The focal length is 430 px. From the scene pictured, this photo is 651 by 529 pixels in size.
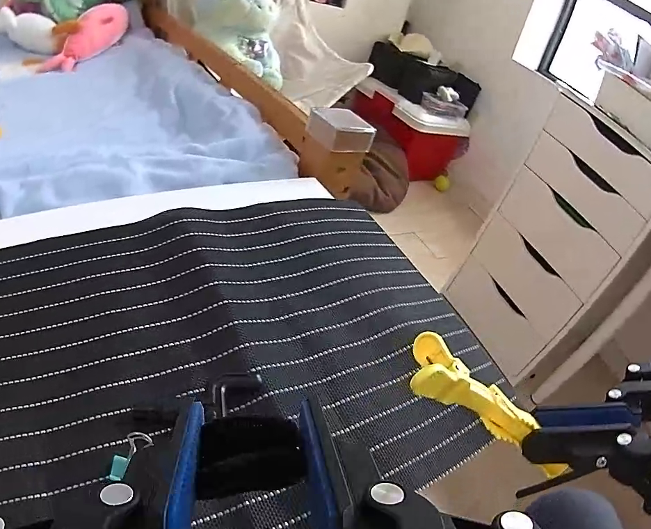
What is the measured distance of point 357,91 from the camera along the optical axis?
5.487 feet

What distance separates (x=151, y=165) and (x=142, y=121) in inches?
8.60

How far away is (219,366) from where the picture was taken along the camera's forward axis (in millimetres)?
275

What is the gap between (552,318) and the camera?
0.944 metres

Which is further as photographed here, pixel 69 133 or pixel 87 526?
pixel 69 133

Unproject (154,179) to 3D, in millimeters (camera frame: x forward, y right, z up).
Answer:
(470, -197, 104)

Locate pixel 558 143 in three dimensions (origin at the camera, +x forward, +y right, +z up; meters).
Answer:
(0.857, 0.545, 0.285)

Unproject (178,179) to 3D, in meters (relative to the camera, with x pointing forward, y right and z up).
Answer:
(0.478, -0.170, 0.103)

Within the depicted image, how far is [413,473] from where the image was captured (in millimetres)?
260

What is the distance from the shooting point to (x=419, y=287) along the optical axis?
0.414m

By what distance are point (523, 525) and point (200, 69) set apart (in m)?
0.887

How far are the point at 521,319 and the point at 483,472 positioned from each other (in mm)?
396

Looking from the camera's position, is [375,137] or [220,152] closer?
[220,152]

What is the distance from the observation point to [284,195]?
1.499ft

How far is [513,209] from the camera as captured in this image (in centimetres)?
100.0

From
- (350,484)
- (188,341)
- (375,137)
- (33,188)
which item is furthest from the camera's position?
(375,137)

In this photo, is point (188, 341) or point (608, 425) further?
point (188, 341)

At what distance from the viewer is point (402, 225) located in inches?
57.37

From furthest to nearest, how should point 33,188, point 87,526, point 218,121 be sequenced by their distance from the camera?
point 218,121 > point 33,188 > point 87,526

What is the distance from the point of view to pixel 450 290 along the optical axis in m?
1.211

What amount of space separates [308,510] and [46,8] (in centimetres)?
131.8

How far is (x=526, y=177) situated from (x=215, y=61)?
0.748 m

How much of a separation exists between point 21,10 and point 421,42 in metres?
1.463
